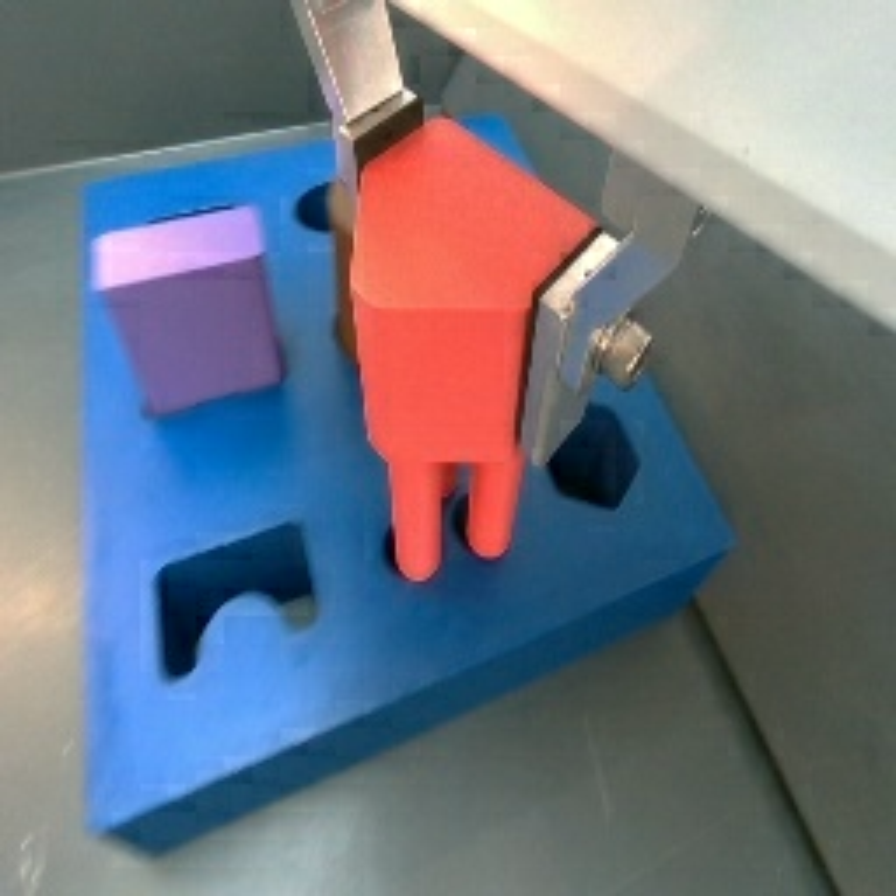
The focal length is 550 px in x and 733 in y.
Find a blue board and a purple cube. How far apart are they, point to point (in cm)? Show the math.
Blue board: at (211, 701), depth ~ 16.9 cm
Purple cube: at (187, 299), depth ~ 18.5 cm
Offset across the image ~ 9.8 cm
Depth offset = 18.5 - 16.9 = 1.6 cm
Straight-line distance = sqrt(offset across the image**2 + depth offset**2) = sqrt(9.8**2 + 1.6**2) = 9.9 cm
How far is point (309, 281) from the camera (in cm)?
25.2
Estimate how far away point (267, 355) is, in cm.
21.3
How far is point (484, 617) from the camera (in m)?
0.19
